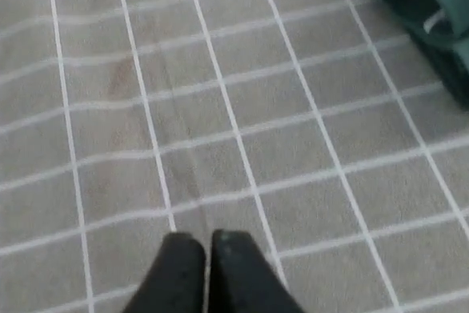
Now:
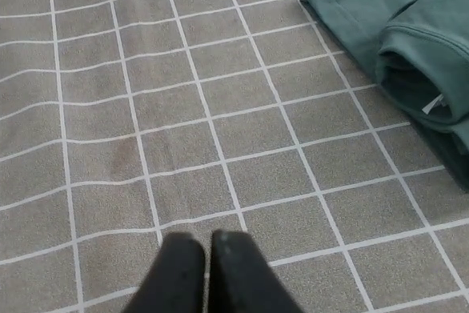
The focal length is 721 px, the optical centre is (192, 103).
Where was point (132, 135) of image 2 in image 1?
[129, 54]
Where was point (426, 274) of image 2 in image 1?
[421, 197]
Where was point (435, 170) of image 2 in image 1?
[434, 89]
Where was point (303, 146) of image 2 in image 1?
[302, 65]
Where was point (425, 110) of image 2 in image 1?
[426, 26]
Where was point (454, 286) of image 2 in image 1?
[448, 208]
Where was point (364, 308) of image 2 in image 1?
[359, 231]
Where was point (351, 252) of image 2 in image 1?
[348, 175]
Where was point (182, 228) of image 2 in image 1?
[180, 151]
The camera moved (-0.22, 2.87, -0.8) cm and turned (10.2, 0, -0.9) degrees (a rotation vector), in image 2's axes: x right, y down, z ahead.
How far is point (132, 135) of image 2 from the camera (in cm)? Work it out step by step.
In image 1: (129, 54)
Lens distortion: small
Corrected for the turn = (129, 54) rotated by (-10.2, 0, 0.9) degrees = (129, 182)
Disparity in y = 182 - 135 = 47 px
Pixels from centre = 182 - 103 = 79 px
Depth = (focal length * move down - pixels from centre * move ahead) / disparity = (721 * 2.87 - 79 * (-0.8)) / 47 = (2069.27 - (-63.2)) / 47 = 2132.47 / 47 = 45.4 cm
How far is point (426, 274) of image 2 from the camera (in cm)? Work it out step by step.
In image 1: (421, 197)
Lens distortion: small
Corrected for the turn = (421, 197) rotated by (-10.2, 0, 0.9) degrees = (428, 336)
Disparity in y = 336 - 274 = 62 px
Pixels from centre = 336 - 103 = 233 px
Depth = (focal length * move down - pixels from centre * move ahead) / disparity = (721 * 2.87 - 233 * (-0.8)) / 62 = (2069.27 - (-186.4)) / 62 = 2255.67 / 62 = 36.4 cm
